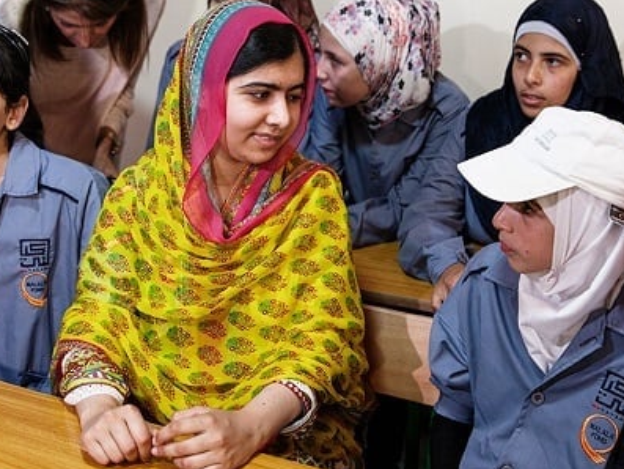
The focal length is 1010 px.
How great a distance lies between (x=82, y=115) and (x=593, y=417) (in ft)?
7.04

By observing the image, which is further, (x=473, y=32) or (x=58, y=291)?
(x=473, y=32)

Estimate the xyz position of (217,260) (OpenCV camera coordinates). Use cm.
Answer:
(-18, 5, 188)

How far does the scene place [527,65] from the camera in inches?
104

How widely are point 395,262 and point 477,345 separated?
0.87 meters

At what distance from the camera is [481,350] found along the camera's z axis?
179cm

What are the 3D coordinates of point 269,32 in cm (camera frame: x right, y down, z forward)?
(-8, -37, 187)

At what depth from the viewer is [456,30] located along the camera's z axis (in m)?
3.37

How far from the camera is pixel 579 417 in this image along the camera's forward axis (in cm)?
165

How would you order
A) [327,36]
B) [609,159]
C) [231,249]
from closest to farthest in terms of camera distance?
[609,159] < [231,249] < [327,36]

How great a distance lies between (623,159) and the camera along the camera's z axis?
1.58 meters

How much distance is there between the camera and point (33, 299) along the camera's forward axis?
2.12 meters

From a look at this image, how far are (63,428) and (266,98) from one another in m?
0.70

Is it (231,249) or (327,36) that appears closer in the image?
(231,249)

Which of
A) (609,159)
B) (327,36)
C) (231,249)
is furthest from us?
(327,36)

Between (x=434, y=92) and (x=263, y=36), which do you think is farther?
(x=434, y=92)

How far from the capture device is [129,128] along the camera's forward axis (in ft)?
13.7

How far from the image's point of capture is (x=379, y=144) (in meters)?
2.95

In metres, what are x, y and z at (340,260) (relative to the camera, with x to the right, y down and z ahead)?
(0.05, 0.05, 1.93)

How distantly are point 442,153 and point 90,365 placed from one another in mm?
1352

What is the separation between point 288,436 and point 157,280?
38 centimetres

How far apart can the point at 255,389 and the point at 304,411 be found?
0.32ft

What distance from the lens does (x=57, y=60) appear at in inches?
125
